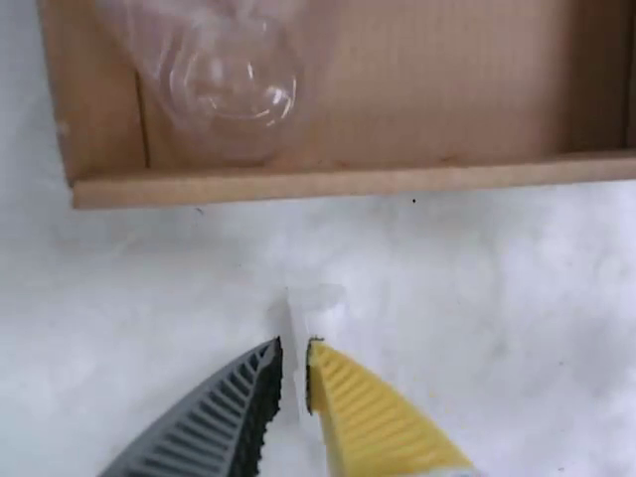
What distance separates the point at (442, 203) from the camera? Measure in centimeters. Answer in JSON. -> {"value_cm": 15.4}
What distance separates the point at (213, 246) from the camera? Measure in centimeters. Answer in JSON. -> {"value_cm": 15.0}
What distance separates the point at (391, 300) from the camera? Measure in centimeters. Answer in JSON. -> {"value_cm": 16.2}
What distance separates the point at (601, 348) from the camera? Measure in centimeters. Answer in JSON. -> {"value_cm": 17.5}
